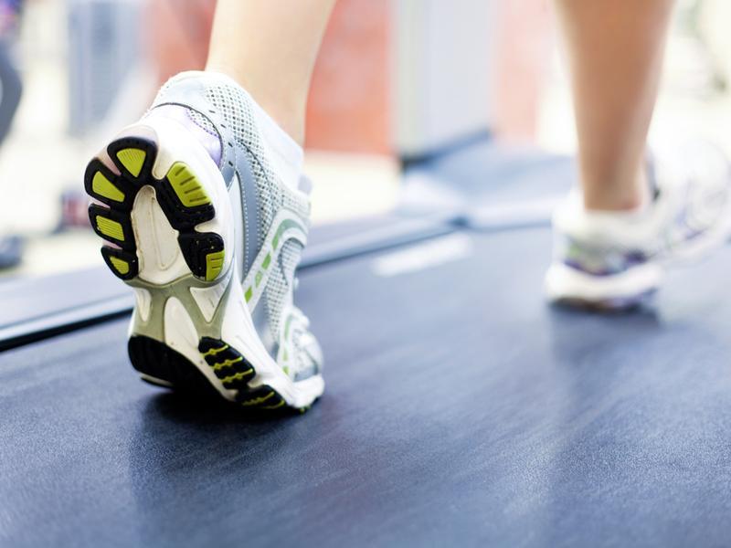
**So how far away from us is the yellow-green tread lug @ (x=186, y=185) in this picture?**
59.0 centimeters

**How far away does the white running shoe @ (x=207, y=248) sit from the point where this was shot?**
60.4 centimeters

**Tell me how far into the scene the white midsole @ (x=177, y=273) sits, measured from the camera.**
62.6 centimeters

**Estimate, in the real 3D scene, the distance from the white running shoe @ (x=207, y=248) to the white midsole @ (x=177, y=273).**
3.1 centimeters

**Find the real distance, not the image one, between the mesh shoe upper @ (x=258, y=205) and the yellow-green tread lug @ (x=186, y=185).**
7.4 centimeters

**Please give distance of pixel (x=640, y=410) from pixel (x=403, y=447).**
14.8 centimeters

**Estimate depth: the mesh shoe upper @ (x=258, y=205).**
65.9 centimeters

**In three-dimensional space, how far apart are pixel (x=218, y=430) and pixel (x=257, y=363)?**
4.5 centimeters

